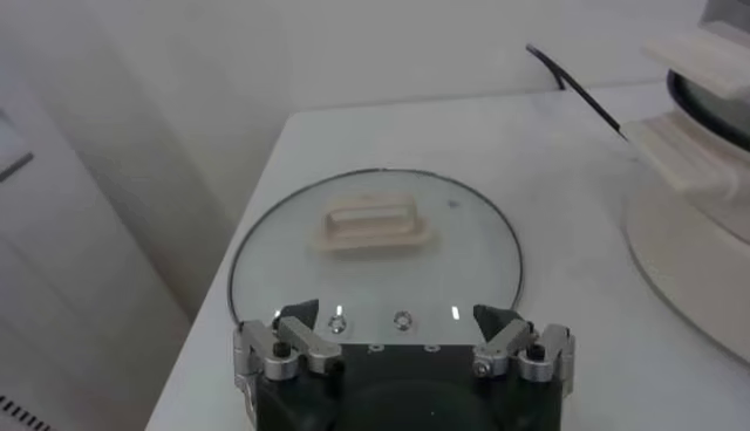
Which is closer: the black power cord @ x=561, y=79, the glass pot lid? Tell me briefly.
Looks like the glass pot lid.
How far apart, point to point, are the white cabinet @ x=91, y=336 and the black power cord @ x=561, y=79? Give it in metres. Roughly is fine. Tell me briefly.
Best guess: 0.79 metres.
